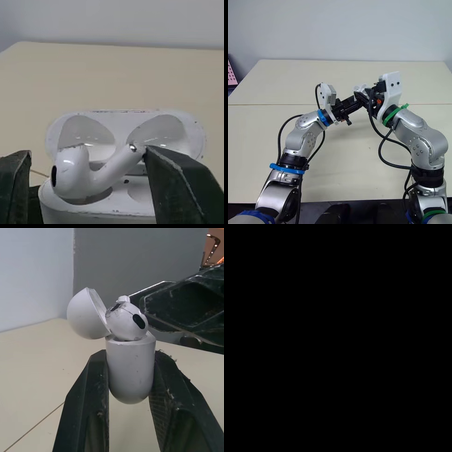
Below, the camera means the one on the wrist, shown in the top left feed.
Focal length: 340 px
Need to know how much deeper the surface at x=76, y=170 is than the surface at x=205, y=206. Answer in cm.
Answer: approximately 3.3 centimeters
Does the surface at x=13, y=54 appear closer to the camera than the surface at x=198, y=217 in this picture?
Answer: nope
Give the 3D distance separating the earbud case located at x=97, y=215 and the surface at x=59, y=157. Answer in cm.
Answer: approximately 2.1 centimeters
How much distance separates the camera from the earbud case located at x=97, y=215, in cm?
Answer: approximately 9.9 centimeters
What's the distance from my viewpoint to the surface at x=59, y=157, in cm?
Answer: approximately 10.3 centimeters
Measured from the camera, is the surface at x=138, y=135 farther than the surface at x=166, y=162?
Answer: yep
